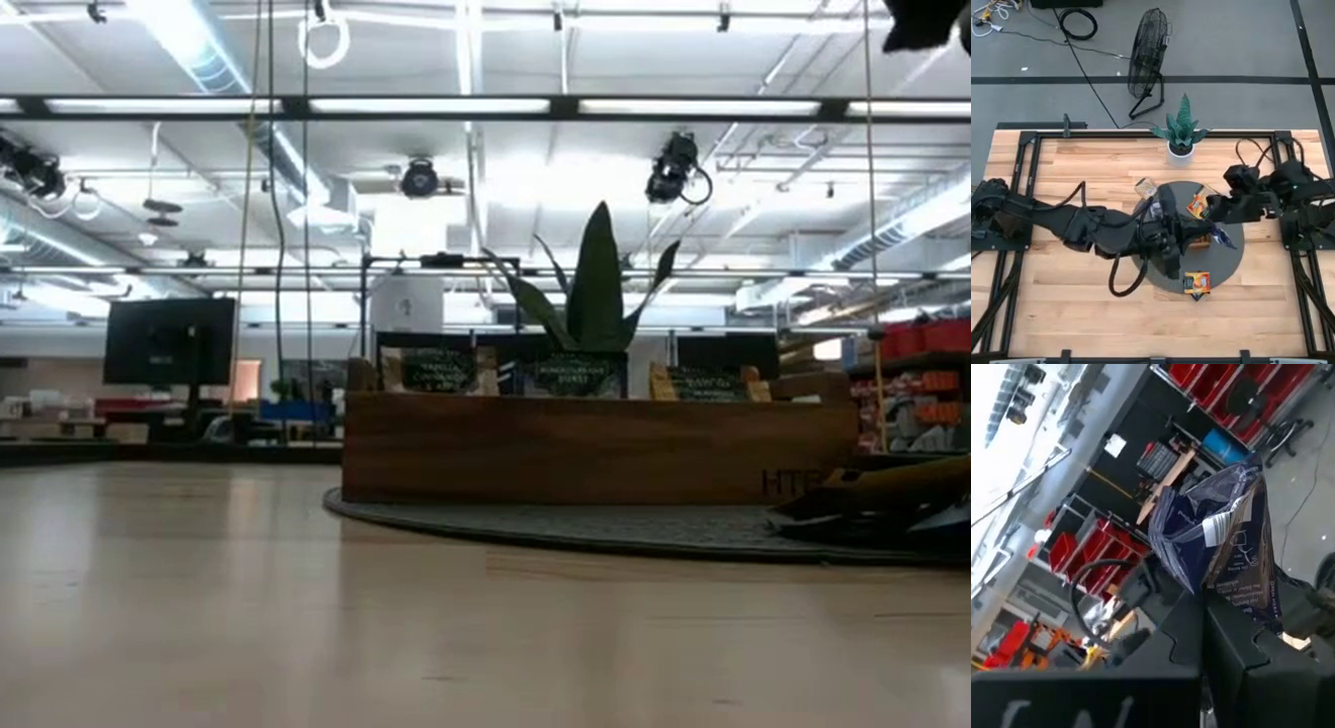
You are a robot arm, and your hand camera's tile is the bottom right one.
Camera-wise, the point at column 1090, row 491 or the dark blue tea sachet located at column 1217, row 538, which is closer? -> dark blue tea sachet located at column 1217, row 538
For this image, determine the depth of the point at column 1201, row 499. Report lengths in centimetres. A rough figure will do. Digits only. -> 11
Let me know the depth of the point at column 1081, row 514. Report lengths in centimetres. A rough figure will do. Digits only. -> 499
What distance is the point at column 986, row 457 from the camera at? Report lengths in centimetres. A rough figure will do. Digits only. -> 425
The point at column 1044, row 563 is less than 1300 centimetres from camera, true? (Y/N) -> Y
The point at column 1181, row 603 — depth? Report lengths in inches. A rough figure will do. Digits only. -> 4
